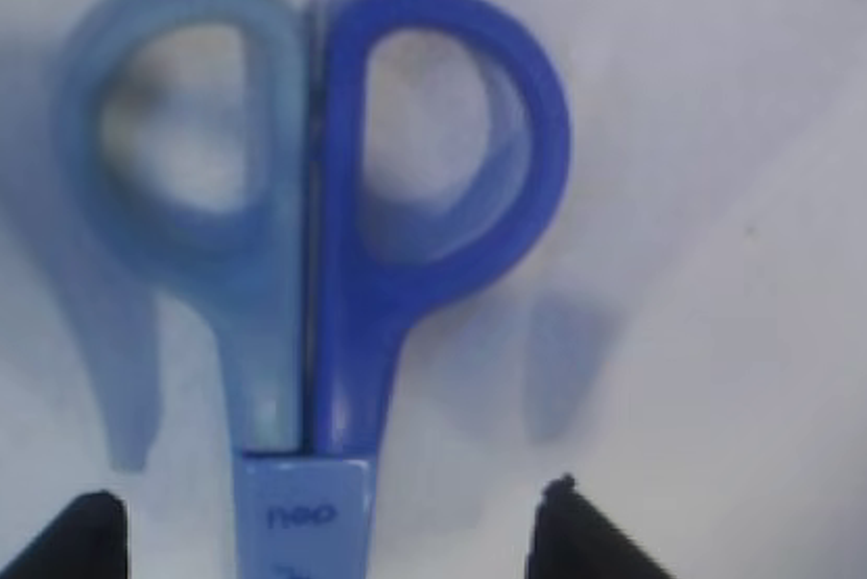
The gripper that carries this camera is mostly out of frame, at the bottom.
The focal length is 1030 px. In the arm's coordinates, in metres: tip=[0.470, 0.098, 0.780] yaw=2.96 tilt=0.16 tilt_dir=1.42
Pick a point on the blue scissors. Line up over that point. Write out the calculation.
Blue scissors: at (314, 350)
Spot straight below the gripper: (329, 531)
Gap right in the picture ≈ -0.002 m
Gap up in the picture ≈ 0.025 m
Picture right, in the arm's axes = (cos(yaw), sin(yaw)) = (cos(2.96), sin(2.96)) = (-0.984, 0.181)
Picture up, in the arm's axes = (-sin(yaw), cos(yaw)) = (-0.181, -0.984)
Move = gap right * picture right + gap up * picture up = -0.002 * (-0.984, 0.181) + 0.025 * (-0.181, -0.984) = (-0.003, -0.025) m
Goal = tip + move = (0.470, 0.098) + (-0.003, -0.025) = (0.467, 0.073) m
Length of the move = sqrt((-0.003)^2 + (-0.025)^2) = 0.025 m
Lined up before the move (within 0.02 m)? 0.025 >= 0.02, so no
